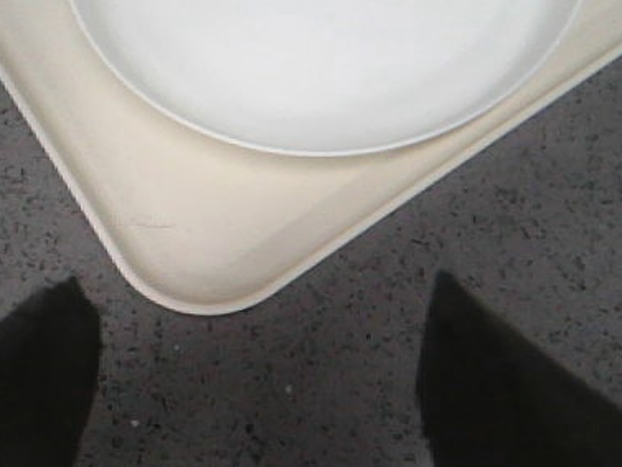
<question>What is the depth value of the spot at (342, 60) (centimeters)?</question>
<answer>27.6 centimeters</answer>
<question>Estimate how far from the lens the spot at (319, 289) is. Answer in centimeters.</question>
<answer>25.5 centimeters</answer>
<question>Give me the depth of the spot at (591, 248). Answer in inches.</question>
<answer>10.2 inches</answer>
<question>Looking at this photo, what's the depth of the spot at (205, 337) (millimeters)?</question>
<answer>250 millimeters</answer>
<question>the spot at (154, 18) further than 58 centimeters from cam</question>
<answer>no</answer>
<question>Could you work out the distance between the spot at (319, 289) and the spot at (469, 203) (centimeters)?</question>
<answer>5.6 centimeters</answer>
